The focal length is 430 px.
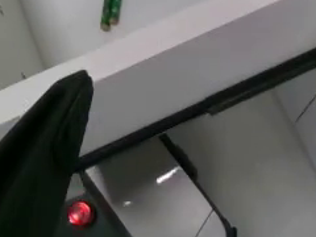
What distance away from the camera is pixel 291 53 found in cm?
33.2

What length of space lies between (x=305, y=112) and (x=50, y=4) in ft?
1.06

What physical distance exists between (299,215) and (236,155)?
5.28 inches

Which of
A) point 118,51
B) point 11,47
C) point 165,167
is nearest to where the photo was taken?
point 118,51

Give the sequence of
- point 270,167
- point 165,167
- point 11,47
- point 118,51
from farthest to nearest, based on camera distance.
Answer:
point 270,167
point 165,167
point 11,47
point 118,51

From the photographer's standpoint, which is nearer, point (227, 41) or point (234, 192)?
point (227, 41)

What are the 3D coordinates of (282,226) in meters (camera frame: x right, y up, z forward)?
(0.193, -0.168, 0.655)

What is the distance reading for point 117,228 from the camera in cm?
48.0

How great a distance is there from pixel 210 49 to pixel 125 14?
0.493ft

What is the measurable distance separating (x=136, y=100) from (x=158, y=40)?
2.64 inches

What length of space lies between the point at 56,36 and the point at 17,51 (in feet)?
0.21

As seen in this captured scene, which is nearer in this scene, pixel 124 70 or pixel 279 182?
pixel 124 70

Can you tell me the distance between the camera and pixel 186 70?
27.3 cm

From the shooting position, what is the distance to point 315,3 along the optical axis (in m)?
0.25

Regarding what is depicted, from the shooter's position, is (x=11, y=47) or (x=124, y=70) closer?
(x=124, y=70)

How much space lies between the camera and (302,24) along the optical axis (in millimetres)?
276

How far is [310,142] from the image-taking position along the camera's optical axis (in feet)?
1.87

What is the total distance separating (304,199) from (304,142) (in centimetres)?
10.7

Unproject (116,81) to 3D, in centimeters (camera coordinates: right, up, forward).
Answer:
(-2.2, 2.1, 24.6)

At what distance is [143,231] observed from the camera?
479mm

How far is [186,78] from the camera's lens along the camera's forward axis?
11.31 inches

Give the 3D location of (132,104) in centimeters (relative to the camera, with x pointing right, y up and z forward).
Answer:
(-1.6, 1.0, 29.3)

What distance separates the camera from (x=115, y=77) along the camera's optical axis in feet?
0.78
